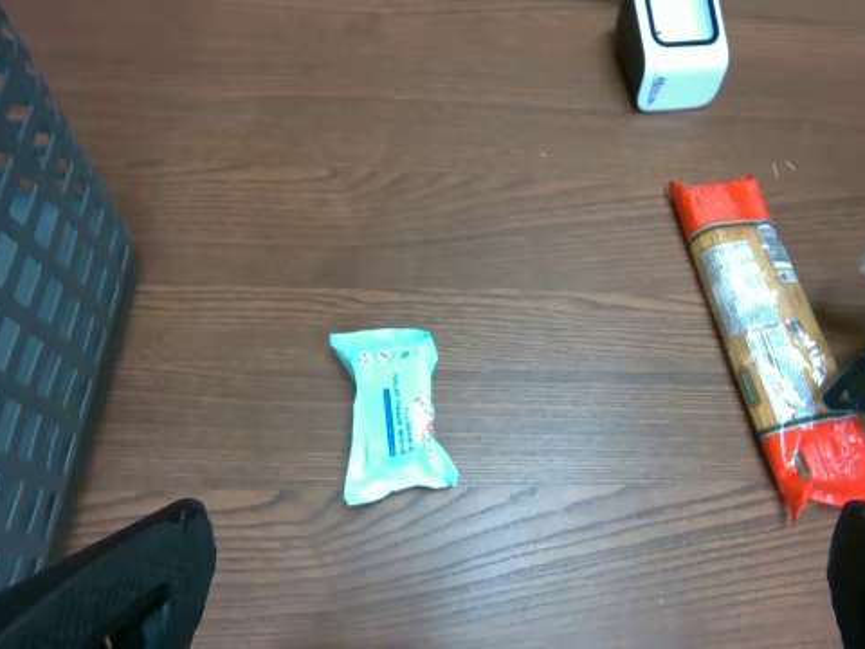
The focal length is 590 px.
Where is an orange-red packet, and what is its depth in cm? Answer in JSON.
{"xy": [817, 444], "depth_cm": 44.3}
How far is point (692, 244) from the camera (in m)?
0.528
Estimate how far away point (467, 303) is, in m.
0.489
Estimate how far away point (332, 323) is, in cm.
46.8
